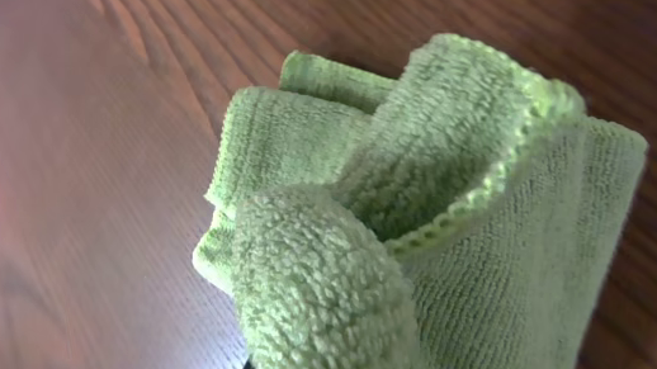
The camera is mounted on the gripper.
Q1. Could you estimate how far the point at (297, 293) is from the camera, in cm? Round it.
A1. 6 cm.

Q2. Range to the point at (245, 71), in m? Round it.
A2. 0.21 m.

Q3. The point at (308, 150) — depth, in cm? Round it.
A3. 17 cm.

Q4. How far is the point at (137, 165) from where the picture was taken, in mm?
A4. 246 mm.

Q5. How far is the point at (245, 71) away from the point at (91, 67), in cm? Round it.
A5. 13 cm.

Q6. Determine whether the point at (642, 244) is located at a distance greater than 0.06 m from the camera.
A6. Yes.

